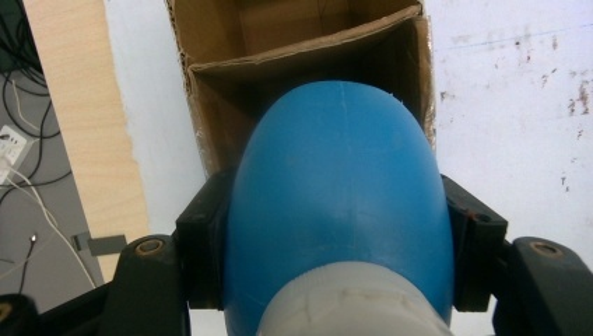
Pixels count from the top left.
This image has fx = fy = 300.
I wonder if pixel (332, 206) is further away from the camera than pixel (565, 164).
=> no
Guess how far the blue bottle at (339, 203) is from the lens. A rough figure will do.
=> 69 mm
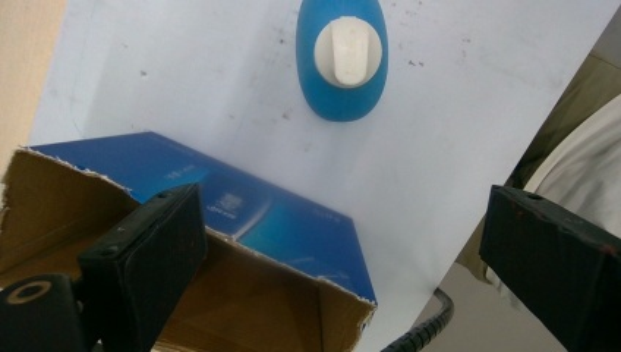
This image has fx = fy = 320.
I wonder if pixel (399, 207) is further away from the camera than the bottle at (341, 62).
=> yes
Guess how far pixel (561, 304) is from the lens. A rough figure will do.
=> 69 mm
